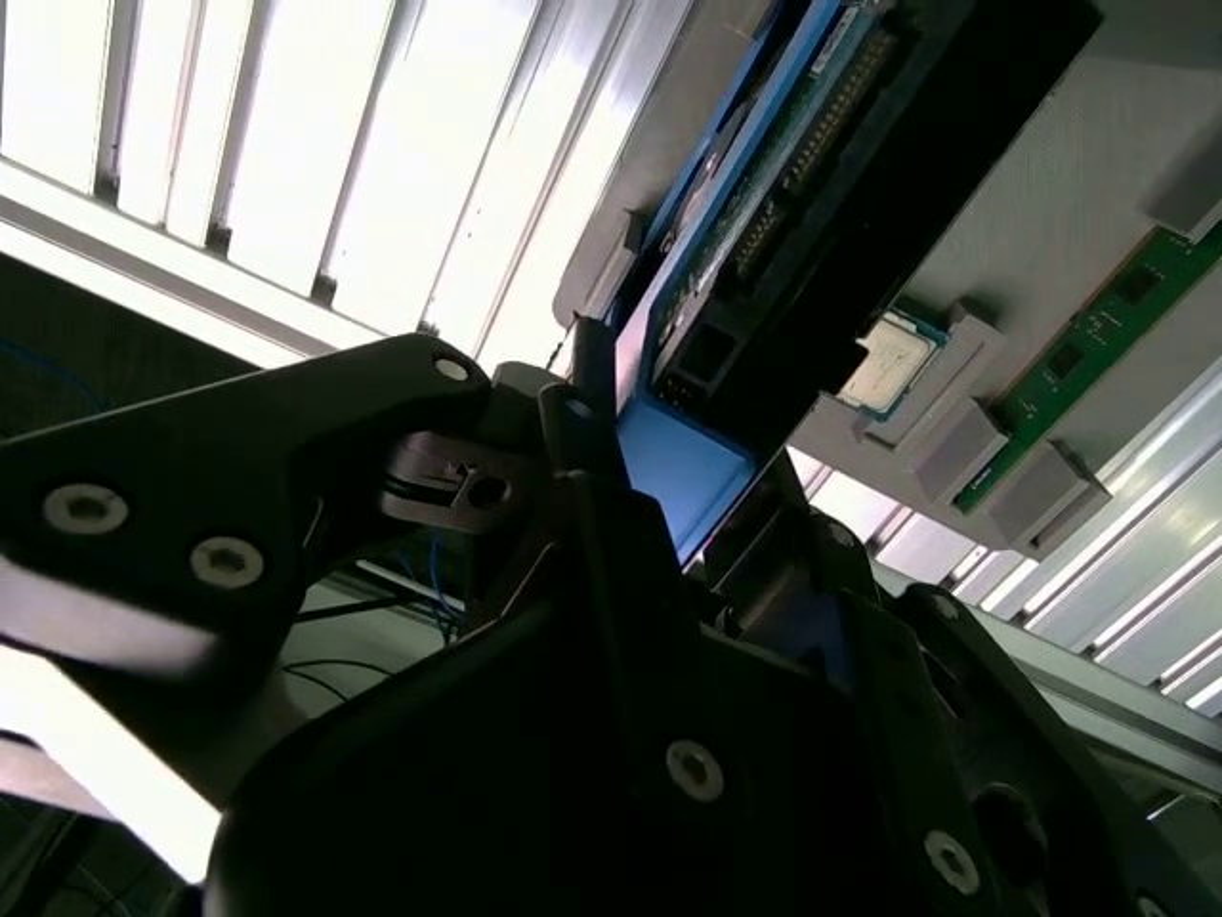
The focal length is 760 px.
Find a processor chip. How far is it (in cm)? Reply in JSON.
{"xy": [884, 360], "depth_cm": 24.8}
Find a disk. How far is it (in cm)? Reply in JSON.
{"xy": [753, 209], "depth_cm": 10.5}
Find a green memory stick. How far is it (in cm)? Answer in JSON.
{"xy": [1100, 325], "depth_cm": 23.5}
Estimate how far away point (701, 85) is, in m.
0.22
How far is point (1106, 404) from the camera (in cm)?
26.3
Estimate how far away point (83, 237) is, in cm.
27.1
